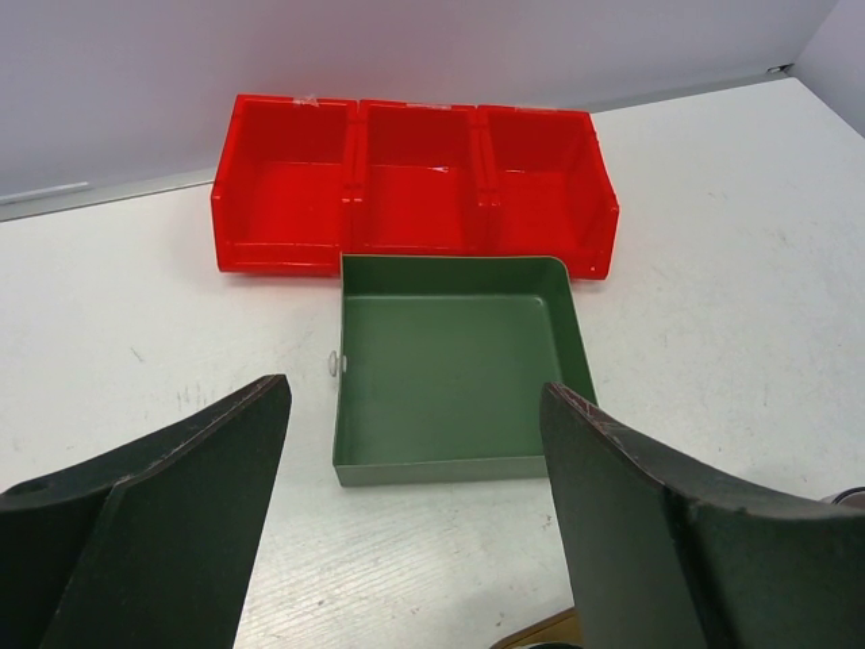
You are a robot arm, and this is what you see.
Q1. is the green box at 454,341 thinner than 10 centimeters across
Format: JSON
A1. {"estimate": false}

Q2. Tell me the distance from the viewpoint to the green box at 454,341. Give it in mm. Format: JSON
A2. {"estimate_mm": 486}

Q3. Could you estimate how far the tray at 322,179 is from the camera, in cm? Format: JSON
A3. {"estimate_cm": 57.1}

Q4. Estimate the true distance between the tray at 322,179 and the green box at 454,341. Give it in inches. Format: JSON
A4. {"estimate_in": 9.3}

